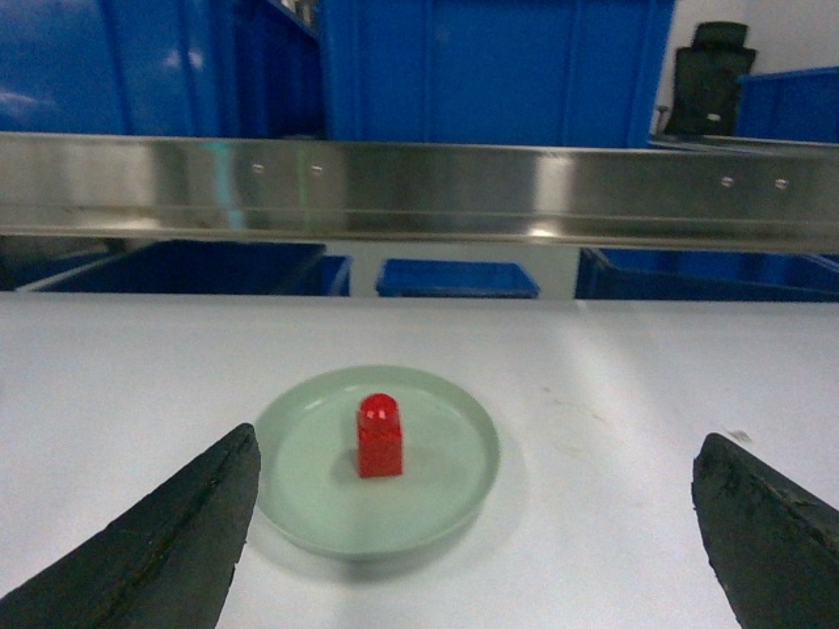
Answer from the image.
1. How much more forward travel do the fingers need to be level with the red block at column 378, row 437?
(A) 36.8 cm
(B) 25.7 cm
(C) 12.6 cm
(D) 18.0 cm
(D)
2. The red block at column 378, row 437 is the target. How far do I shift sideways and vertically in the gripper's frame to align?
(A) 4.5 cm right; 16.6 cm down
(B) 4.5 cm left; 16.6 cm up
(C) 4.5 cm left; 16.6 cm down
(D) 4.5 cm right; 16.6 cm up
(C)
